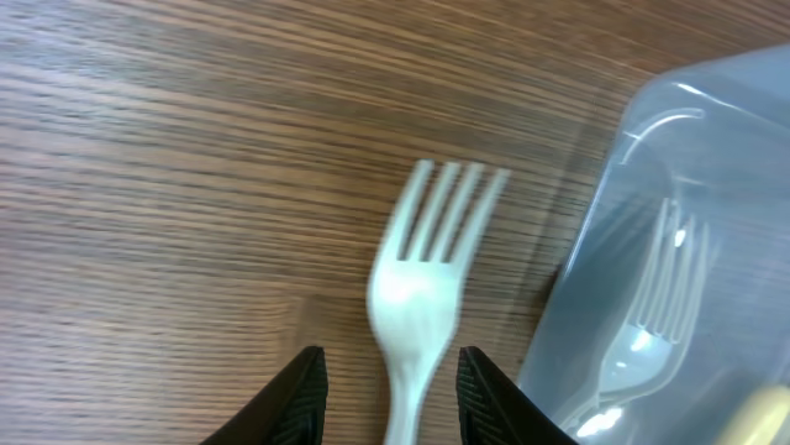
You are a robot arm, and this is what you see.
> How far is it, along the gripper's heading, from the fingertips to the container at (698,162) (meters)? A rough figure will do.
Looks like 0.05 meters.
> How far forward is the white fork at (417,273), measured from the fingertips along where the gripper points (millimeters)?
The white fork at (417,273) is 26 millimeters ahead.
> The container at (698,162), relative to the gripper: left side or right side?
I'd say right.
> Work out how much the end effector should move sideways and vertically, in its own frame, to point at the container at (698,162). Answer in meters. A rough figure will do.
It's 0.10 meters right and 0.03 meters up.
